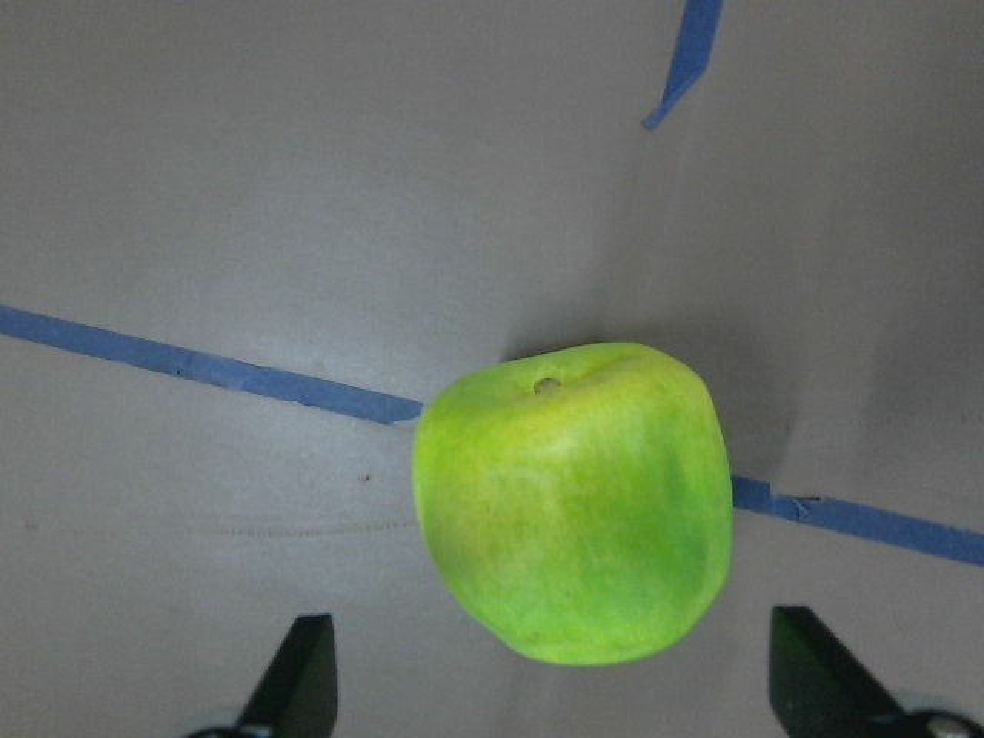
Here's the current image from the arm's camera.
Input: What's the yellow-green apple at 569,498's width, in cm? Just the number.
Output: 7.6
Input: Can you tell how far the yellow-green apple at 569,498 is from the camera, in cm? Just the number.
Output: 15.5
